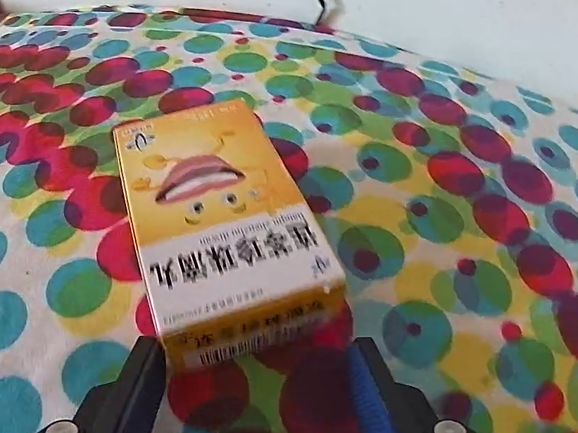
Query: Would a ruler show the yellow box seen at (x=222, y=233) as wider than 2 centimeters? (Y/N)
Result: Y.
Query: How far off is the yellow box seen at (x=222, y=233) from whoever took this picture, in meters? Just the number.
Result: 0.117
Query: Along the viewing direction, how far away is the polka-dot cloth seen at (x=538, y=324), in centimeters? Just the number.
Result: 13.1
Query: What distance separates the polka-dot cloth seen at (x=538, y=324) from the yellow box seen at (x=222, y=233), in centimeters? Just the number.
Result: 11.7
